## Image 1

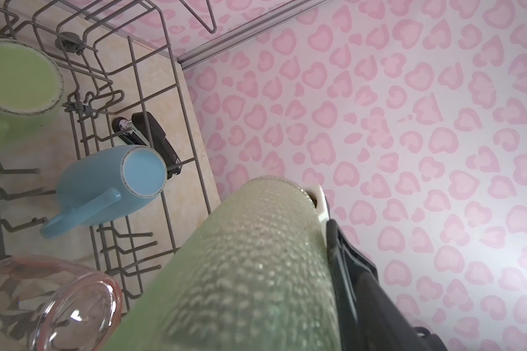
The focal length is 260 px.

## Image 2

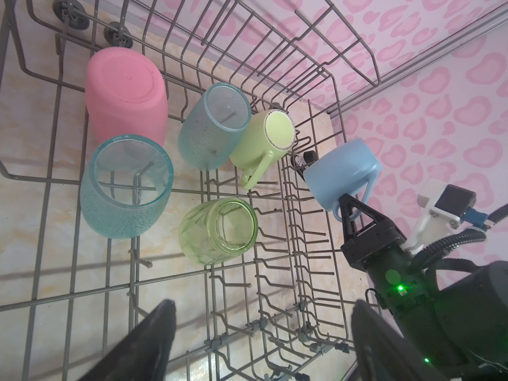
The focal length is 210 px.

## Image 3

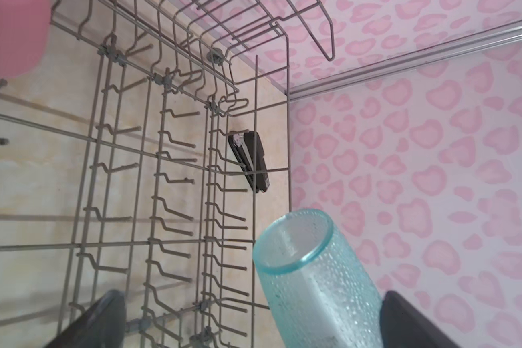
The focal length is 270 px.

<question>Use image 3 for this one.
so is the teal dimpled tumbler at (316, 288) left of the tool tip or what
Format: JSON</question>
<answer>{"result": false}</answer>
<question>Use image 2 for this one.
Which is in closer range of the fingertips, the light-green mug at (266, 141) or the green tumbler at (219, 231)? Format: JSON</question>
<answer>{"result": "green tumbler"}</answer>
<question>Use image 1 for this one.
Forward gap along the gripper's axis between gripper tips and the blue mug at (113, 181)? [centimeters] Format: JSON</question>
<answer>{"result_cm": 16.6}</answer>
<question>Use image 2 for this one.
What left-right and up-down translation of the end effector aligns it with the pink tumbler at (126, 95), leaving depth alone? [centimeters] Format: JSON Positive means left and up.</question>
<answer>{"left_cm": 11.4, "up_cm": 7.4}</answer>
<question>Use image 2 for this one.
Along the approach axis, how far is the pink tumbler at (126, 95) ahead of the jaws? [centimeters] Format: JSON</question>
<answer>{"result_cm": 13.8}</answer>
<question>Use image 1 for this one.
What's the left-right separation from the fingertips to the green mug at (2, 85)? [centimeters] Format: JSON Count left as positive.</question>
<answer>{"left_cm": 21.1}</answer>
